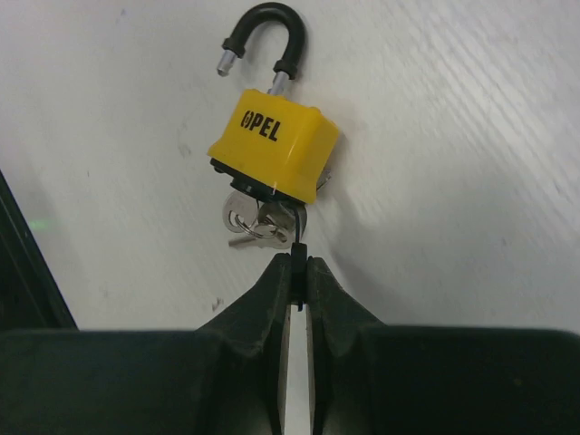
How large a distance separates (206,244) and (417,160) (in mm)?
115

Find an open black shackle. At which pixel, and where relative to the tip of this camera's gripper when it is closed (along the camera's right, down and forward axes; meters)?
(296,36), offset (0.000, -0.096, 0.020)

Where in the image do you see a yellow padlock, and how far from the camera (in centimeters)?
[276,156], 14.2 centimeters

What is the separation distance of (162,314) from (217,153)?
0.115m

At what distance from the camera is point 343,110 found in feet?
0.562

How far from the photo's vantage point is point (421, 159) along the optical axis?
159 millimetres

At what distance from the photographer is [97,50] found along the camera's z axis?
230mm

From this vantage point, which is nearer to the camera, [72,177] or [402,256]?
[402,256]

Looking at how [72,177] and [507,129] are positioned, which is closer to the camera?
[507,129]

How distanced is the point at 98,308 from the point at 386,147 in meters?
0.201

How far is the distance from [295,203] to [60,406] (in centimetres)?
13.0

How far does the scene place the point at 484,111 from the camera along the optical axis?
148mm

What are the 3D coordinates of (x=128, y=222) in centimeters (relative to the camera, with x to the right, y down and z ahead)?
(-9.4, 0.3, 23.2)

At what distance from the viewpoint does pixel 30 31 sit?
254 millimetres

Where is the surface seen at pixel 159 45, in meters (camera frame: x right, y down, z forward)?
(-0.069, -0.091, 0.211)

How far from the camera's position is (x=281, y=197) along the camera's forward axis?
15.0cm

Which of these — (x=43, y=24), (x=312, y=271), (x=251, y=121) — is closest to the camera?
(x=312, y=271)

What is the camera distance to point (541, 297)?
145 mm

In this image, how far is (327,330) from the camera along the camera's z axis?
0.256 feet

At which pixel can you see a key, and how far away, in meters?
(273, 217), 0.168 meters
